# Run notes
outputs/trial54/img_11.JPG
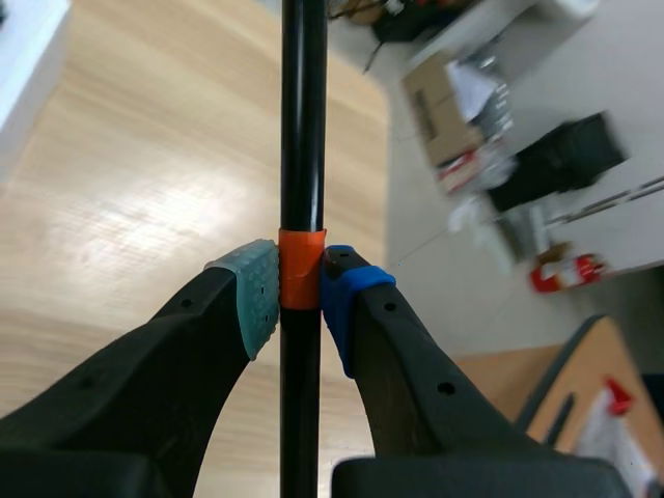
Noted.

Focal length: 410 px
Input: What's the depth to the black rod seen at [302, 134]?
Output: 0.1 meters
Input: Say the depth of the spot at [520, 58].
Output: 2.1 meters
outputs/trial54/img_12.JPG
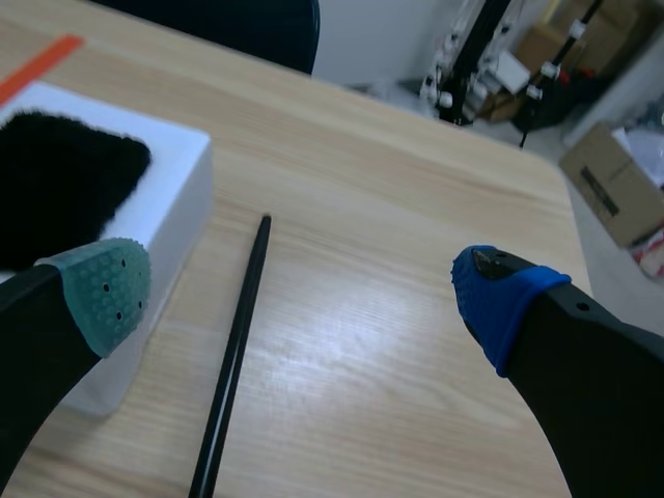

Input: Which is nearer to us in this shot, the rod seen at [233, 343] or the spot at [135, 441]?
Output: the spot at [135, 441]
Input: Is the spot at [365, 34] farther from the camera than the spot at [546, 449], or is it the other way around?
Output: the spot at [365, 34]
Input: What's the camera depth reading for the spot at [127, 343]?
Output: 0.2 meters
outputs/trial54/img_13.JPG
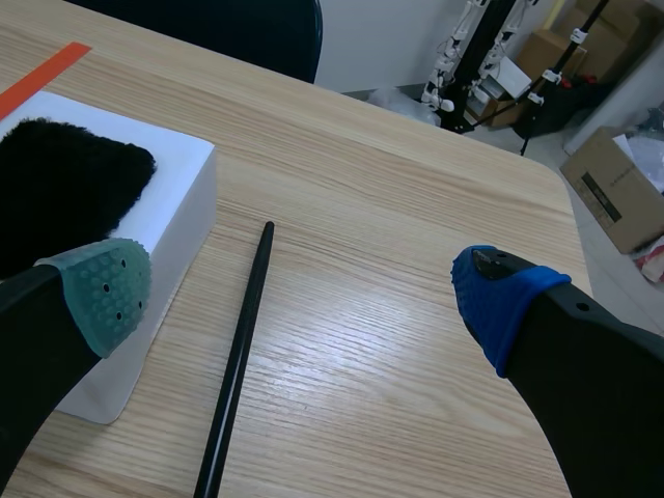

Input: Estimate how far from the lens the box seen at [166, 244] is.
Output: 0.2 meters
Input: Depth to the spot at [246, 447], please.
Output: 0.2 meters
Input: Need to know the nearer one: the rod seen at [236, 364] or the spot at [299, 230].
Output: the rod seen at [236, 364]
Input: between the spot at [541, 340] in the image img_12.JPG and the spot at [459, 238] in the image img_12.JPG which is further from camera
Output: the spot at [459, 238] in the image img_12.JPG
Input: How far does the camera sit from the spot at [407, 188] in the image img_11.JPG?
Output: 1.9 meters
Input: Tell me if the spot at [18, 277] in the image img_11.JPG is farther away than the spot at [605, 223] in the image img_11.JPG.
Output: no
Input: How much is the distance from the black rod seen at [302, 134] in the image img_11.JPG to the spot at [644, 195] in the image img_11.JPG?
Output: 2.4 meters
